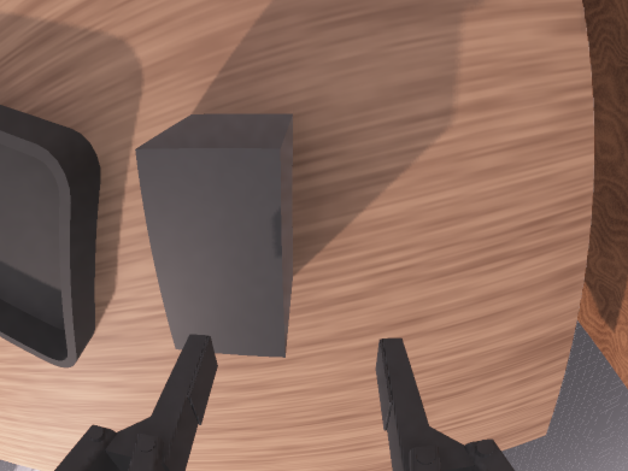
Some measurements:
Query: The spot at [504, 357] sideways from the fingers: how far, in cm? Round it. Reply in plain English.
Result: The lateral offset of the spot at [504, 357] from the gripper fingertips is 14 cm to the right.
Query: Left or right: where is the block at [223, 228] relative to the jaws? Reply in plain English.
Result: To grasp the block at [223, 228], the jaws have to slide left.
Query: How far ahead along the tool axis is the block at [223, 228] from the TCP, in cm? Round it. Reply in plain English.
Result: The gripper's remaining advance to be level with the block at [223, 228] is 2 cm.
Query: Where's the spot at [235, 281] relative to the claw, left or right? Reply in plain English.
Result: The spot at [235, 281] is positioned to the gripper's left.
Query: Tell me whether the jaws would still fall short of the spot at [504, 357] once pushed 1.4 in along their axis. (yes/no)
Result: yes
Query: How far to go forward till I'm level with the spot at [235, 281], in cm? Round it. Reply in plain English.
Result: In the gripper's forward direction, the gap from the tips to the spot at [235, 281] measures 2 cm.
